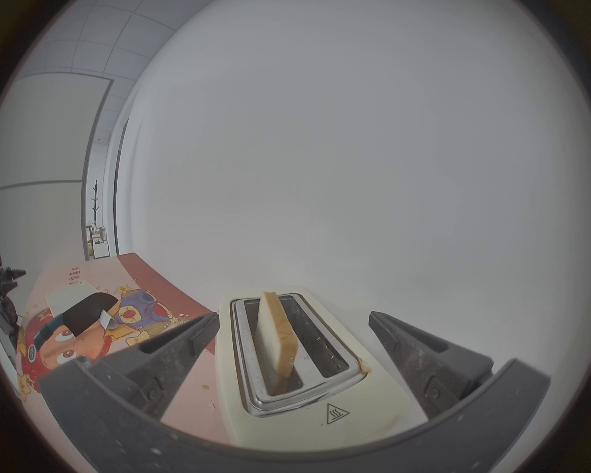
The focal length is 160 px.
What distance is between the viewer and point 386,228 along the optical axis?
19.3 cm

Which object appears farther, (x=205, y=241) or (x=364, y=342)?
(x=205, y=241)

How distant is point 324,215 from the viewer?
8.97 inches

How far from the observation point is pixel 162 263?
500mm

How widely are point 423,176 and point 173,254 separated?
25.12 inches

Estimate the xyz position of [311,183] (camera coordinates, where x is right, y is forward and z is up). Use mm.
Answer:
(24, 231, 80)

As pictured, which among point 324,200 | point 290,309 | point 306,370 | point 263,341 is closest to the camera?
point 306,370

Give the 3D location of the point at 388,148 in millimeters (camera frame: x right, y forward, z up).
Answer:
(126, 179, 117)

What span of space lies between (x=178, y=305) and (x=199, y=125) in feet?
1.65

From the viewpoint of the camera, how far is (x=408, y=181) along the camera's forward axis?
0.17m

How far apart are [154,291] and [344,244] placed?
0.58 meters

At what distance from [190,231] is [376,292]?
44.1 centimetres

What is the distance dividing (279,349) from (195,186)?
40.6cm

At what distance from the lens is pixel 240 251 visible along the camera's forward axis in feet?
1.00

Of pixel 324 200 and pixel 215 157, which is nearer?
pixel 324 200

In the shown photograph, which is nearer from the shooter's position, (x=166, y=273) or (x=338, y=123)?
(x=338, y=123)

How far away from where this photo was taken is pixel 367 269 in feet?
0.68

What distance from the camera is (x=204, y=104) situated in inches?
12.98

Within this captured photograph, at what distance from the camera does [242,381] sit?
0.288 feet

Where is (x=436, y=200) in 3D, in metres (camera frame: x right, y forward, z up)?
(0.181, 0.160, 0.047)

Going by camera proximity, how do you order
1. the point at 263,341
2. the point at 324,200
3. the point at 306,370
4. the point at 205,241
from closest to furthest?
the point at 306,370 → the point at 263,341 → the point at 324,200 → the point at 205,241

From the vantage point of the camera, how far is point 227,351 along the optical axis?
11.4 centimetres

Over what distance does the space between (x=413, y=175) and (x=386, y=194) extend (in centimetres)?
4.6
